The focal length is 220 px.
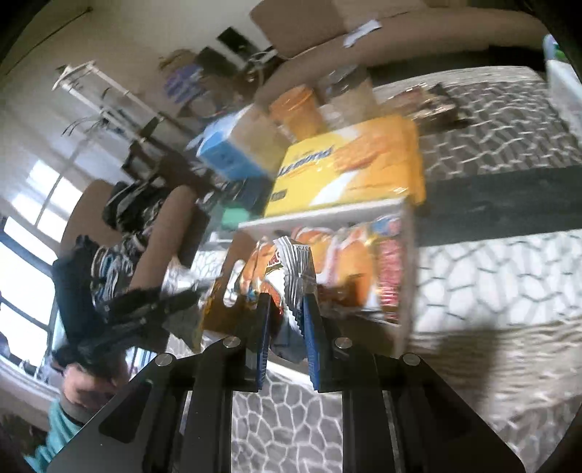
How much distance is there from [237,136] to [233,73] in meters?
1.763

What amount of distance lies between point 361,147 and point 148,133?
1400mm

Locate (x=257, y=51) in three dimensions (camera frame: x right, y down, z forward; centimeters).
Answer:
(-22.6, -148.3, 126.4)

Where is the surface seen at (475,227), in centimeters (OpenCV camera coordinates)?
(20.5, -1.5, 17.8)

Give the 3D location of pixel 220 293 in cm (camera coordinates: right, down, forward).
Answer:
(-9.7, 7.6, 31.5)

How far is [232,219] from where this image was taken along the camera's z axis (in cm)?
42.1

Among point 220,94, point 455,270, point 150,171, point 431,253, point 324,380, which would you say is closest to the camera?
point 324,380

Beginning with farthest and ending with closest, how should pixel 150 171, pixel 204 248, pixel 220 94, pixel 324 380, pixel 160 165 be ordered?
pixel 220 94
pixel 150 171
pixel 160 165
pixel 204 248
pixel 324 380

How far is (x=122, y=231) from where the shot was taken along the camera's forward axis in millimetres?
942

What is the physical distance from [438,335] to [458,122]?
0.991 ft

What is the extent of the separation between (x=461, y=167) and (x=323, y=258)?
0.726ft

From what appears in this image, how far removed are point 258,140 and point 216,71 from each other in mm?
1692

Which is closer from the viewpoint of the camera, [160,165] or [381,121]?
[381,121]

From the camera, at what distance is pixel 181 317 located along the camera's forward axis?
0.215 m

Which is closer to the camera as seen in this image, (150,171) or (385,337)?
(385,337)

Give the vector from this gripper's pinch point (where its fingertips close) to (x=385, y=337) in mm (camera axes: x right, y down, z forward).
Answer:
(99, 60, 66)

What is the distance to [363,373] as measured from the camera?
0.063 m

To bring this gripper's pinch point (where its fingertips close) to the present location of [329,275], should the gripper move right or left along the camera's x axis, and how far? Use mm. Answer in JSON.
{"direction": "right", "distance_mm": 39}

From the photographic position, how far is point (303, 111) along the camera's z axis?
0.309 metres

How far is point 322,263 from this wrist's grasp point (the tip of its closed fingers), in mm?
88

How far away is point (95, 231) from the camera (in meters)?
0.917

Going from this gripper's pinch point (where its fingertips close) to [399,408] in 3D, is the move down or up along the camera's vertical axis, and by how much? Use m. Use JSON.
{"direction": "down", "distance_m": 0.019}

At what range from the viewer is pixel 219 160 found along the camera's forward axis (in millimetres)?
373

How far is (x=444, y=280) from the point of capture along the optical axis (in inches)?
7.19

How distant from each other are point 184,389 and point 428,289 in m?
0.223

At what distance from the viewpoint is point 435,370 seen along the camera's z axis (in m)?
0.148

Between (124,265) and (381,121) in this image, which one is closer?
(381,121)
